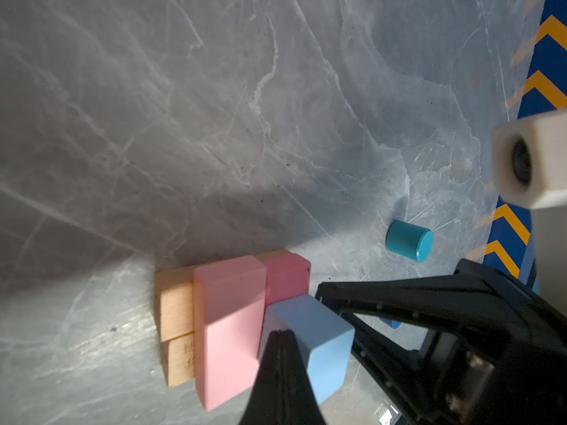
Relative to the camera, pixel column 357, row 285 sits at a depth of 124 millimetres.
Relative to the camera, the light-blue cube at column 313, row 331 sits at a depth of 103 millimetres.
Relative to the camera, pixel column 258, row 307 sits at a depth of 111 millimetres.
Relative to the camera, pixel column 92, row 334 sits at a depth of 100 millimetres.
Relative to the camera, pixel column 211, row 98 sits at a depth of 106 millimetres.
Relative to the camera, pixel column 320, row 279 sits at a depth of 185 millimetres.
